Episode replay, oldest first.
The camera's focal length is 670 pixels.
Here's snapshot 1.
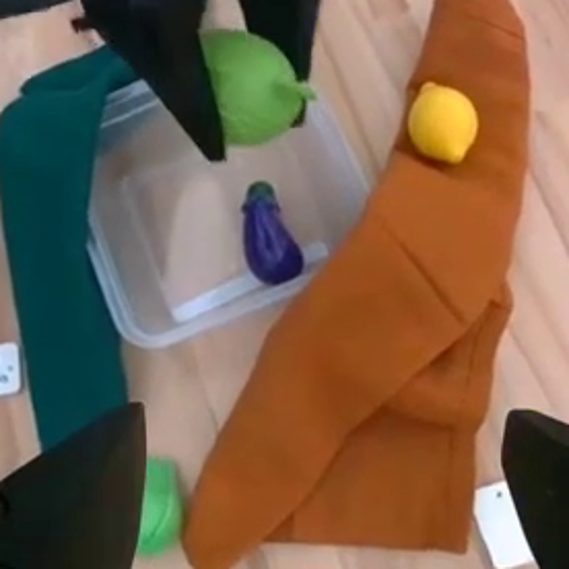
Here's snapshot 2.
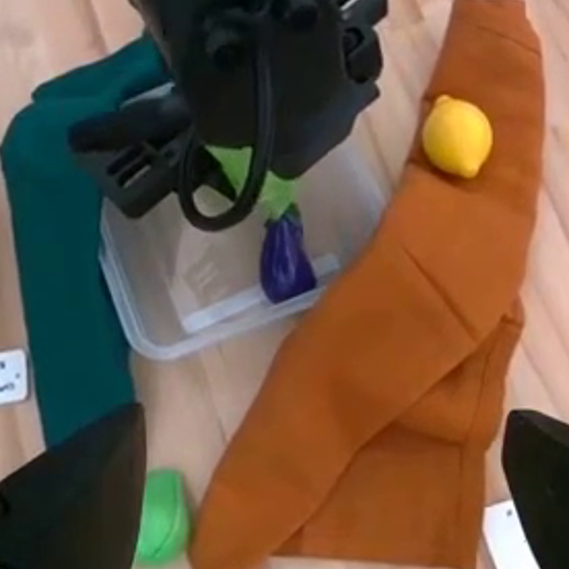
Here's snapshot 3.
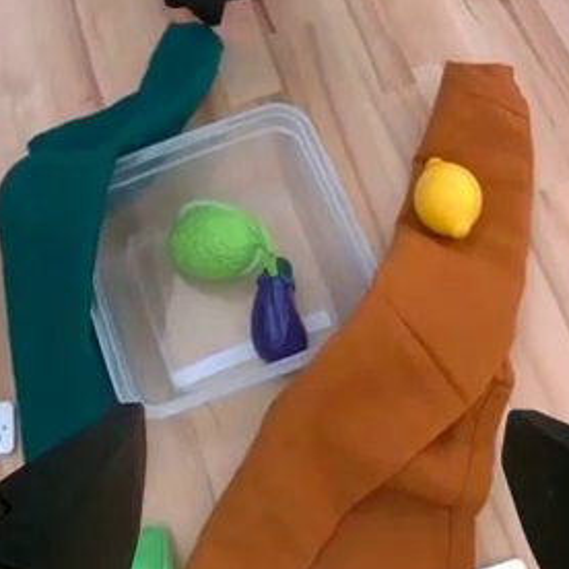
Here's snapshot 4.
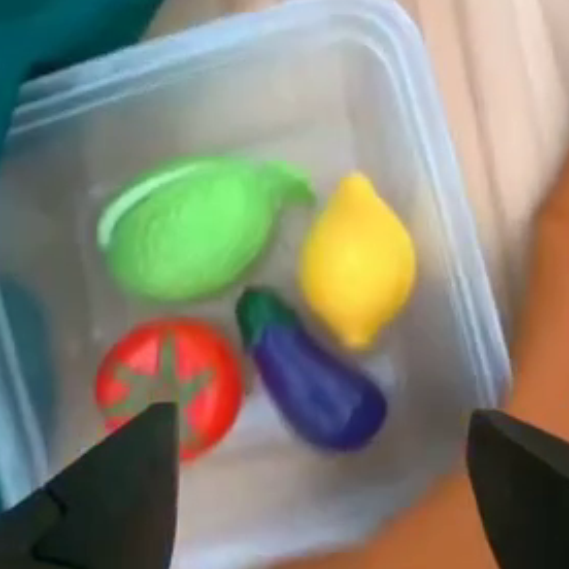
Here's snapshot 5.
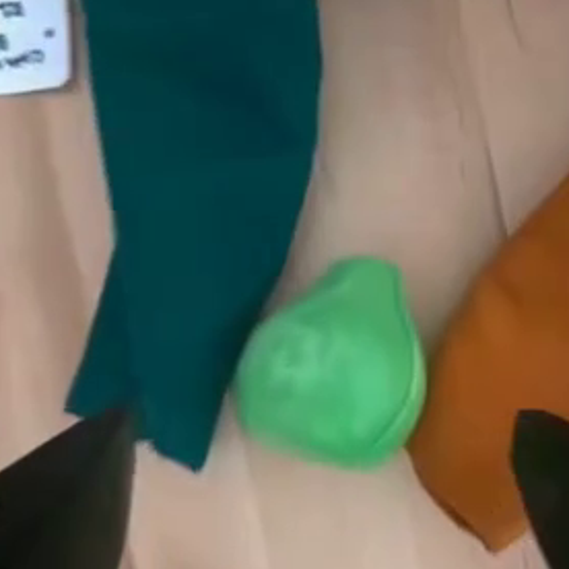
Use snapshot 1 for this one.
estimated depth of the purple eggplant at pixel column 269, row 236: 0.433 m
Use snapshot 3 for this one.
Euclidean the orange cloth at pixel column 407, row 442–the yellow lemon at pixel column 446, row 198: 0.164 m
